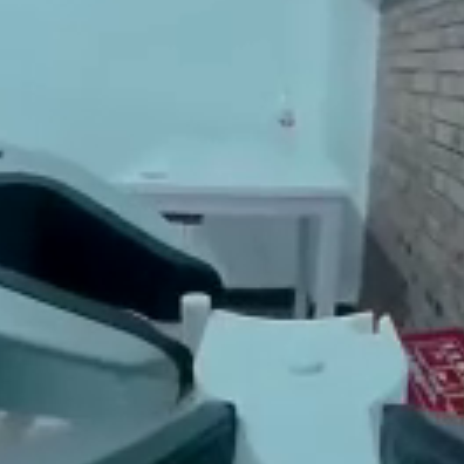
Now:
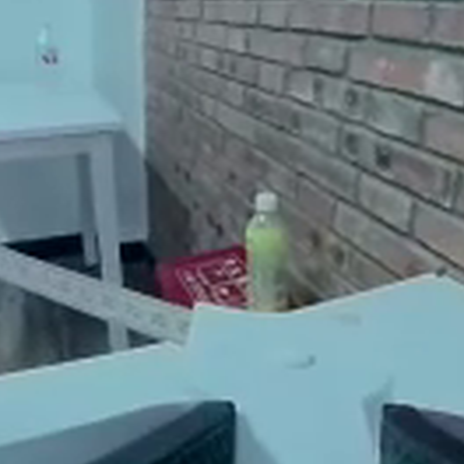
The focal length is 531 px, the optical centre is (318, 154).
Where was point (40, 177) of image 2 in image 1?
[264, 234]
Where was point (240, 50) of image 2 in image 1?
out of view
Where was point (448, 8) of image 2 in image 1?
out of view
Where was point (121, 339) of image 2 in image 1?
hidden
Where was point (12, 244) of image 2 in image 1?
[228, 291]
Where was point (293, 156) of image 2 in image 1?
out of view
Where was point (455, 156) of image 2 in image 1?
out of view
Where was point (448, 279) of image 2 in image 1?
out of view
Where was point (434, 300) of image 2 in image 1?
out of view
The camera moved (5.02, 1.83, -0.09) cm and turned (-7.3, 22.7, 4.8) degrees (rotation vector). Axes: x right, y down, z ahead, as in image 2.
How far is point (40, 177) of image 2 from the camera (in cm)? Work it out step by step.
Match in image 1: (264, 234)
Lens distortion: too large to triangulate
Depth ≈ 190.4 cm
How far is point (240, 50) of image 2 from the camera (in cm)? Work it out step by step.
Match in image 1: out of view, so can't triangulate
Depth ≈ 106.5 cm
